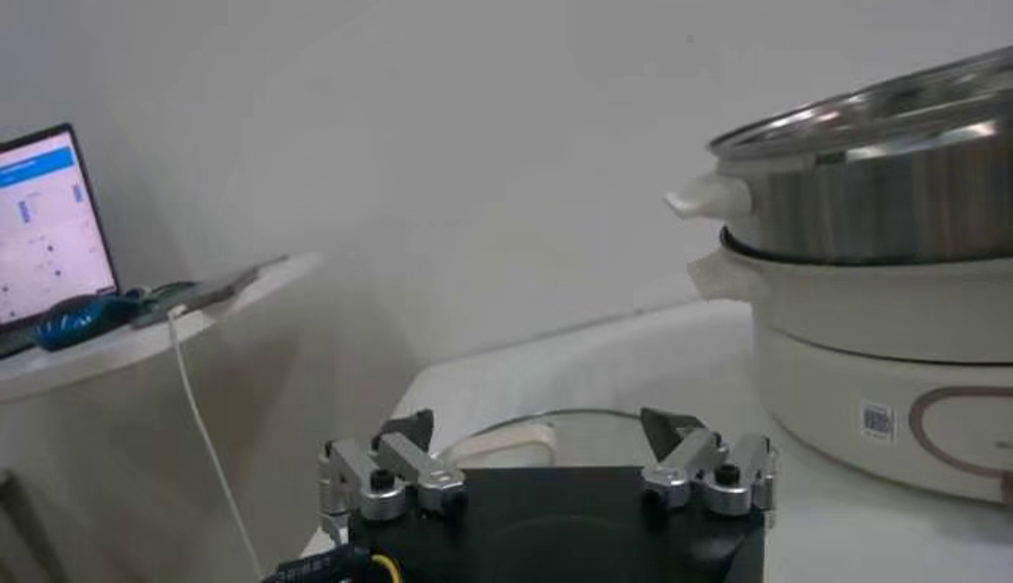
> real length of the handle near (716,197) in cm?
I'd say 6.1 cm.
